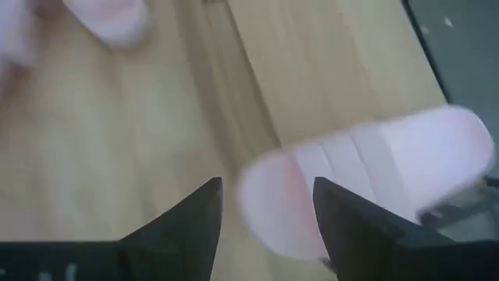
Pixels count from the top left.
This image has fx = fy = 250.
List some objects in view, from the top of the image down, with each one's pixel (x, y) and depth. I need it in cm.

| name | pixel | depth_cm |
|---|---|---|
| pink slipper | [118, 23] | 37.2 |
| pink slipper | [441, 138] | 24.1 |

